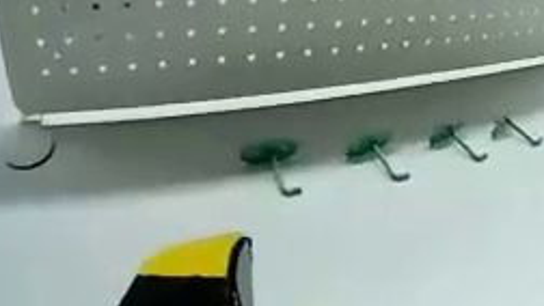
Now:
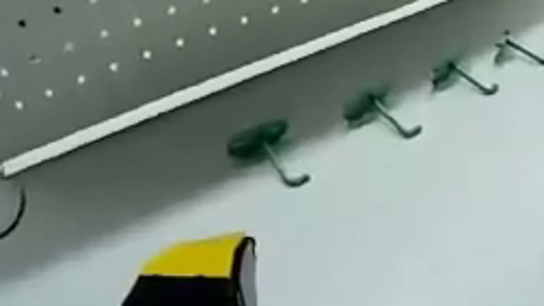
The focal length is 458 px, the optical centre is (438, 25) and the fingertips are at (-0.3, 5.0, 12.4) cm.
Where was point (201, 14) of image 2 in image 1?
[245, 40]
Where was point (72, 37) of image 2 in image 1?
[133, 30]
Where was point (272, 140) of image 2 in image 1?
[281, 157]
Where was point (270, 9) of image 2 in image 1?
[304, 51]
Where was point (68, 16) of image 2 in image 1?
[134, 11]
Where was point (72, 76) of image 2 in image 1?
[125, 61]
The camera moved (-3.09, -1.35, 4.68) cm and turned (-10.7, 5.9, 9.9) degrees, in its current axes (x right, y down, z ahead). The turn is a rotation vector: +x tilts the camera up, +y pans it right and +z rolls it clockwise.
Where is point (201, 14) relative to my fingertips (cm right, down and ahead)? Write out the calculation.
In image 1: (245, 40)
Lens distortion: too large to triangulate
Depth ≈ 28.4 cm
Right of the camera ≈ -16.2 cm
Down from the camera ≈ -0.8 cm
Offset = (right, down, depth) - fingertips = (-16.2, -0.8, 28.4) - (-0.3, 5.0, 12.4) = (-15.9, -5.8, 16.0) cm
Would closing now pinch that exact spot? no
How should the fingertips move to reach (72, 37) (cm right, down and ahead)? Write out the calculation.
In image 1: (133, 30)
Lens distortion: too large to triangulate
Depth ≈ 21.7 cm
Right of the camera ≈ -22.8 cm
Down from the camera ≈ 0.8 cm
Offset = (right, down, depth) - fingertips = (-22.8, 0.8, 21.7) - (-0.3, 5.0, 12.4) = (-22.5, -4.2, 9.3) cm
Would closing now pinch that exact spot? no
